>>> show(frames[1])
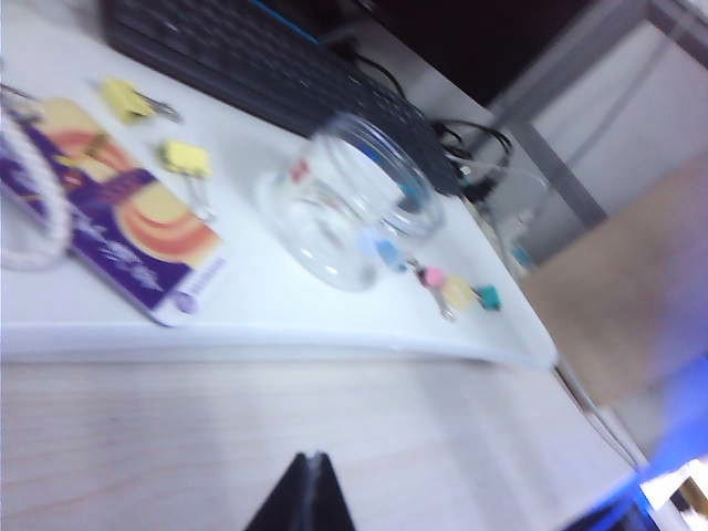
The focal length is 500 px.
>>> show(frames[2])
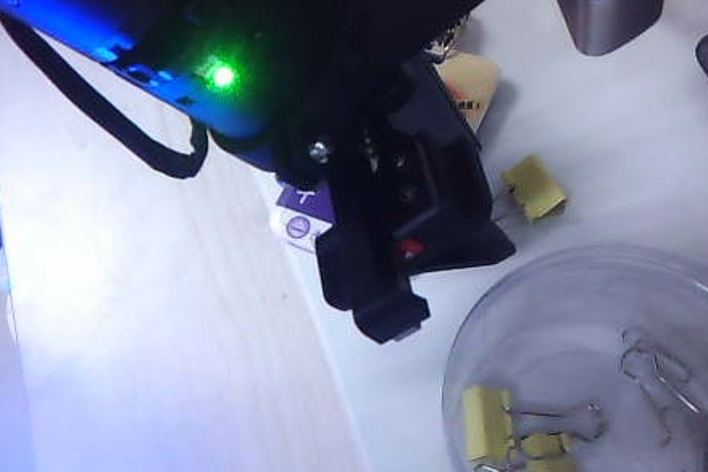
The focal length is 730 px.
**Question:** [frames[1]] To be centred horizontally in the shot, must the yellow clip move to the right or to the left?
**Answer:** right

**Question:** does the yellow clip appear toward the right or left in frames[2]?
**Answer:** right

